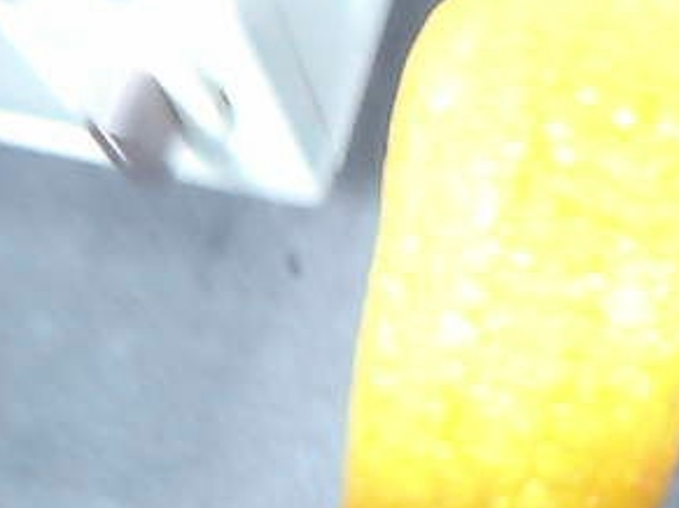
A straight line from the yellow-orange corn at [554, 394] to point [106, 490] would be 235 millimeters long.
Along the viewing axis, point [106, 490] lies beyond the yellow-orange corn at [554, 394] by 212 millimeters.
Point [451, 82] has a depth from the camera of 97 millimeters.
